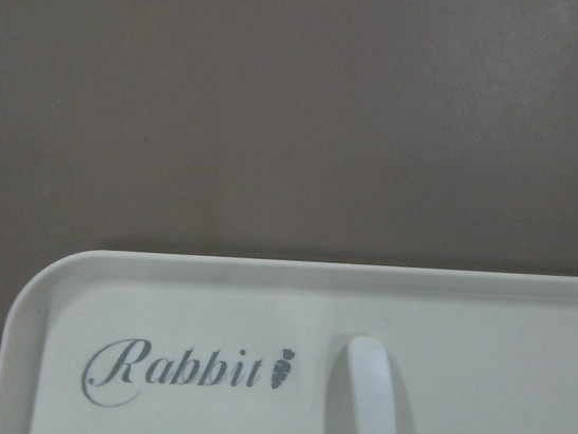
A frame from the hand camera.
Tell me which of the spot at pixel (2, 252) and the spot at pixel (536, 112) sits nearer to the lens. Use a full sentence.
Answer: Out of the spot at pixel (2, 252) and the spot at pixel (536, 112), closest to the camera is the spot at pixel (2, 252).
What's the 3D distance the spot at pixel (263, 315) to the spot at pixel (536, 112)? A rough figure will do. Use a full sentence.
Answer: Between the spot at pixel (263, 315) and the spot at pixel (536, 112), the distance is 7 in.
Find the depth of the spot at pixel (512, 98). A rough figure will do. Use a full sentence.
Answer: The spot at pixel (512, 98) sits 10 in from the camera.
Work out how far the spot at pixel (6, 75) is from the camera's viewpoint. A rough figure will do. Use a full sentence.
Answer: The z-distance from the camera to the spot at pixel (6, 75) is 9 in.
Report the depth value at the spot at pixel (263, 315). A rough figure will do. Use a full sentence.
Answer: The spot at pixel (263, 315) has a depth from the camera of 8 in.
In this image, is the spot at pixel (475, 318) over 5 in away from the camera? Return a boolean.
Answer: true
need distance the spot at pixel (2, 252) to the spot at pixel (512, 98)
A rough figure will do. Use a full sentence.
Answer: The real-world distance between the spot at pixel (2, 252) and the spot at pixel (512, 98) is approximately 10 in.
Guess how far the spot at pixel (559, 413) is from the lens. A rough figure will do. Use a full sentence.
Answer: The distance from the camera to the spot at pixel (559, 413) is 9 in.
